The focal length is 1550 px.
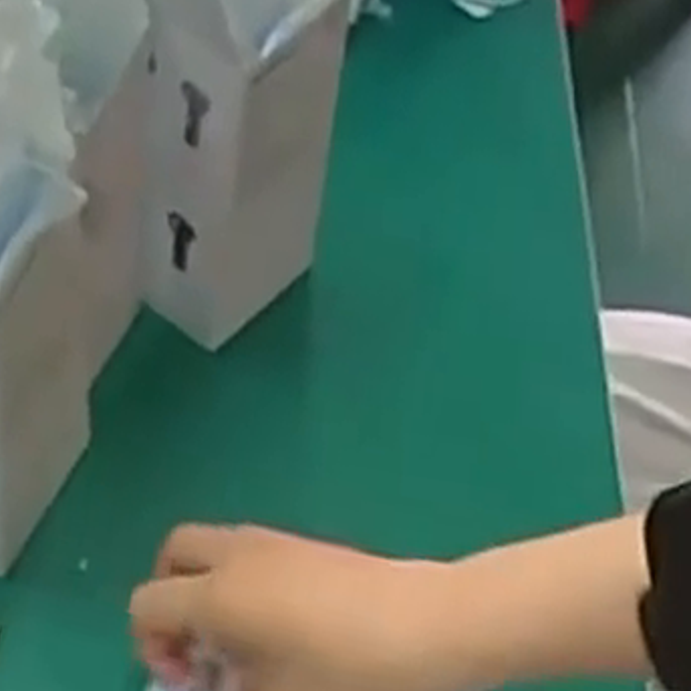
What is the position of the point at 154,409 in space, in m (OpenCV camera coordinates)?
(-0.088, 0.030, 0.712)

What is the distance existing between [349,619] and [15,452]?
4.90 inches

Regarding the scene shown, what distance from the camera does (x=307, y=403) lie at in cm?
74.0

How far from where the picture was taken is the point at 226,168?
0.598 m

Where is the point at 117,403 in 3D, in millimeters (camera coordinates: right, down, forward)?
(-103, 27, 704)

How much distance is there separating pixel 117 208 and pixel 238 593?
0.177 metres

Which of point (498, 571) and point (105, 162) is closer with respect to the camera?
point (498, 571)

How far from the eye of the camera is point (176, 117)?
0.580 metres

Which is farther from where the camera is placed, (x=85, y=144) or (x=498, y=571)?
(x=85, y=144)

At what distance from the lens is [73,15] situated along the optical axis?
549mm

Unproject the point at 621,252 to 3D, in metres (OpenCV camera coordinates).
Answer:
(0.321, -0.110, 1.863)

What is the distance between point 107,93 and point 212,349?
0.471ft

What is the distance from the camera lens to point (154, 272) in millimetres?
641

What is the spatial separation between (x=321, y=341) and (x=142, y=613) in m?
0.219

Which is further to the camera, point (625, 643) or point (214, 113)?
point (214, 113)

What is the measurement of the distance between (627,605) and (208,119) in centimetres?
23.7

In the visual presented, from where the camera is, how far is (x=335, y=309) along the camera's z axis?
71.1 centimetres

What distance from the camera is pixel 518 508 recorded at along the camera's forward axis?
772mm

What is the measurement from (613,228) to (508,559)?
1.422 m

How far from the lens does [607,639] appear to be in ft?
1.524

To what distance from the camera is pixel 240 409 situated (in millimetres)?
731
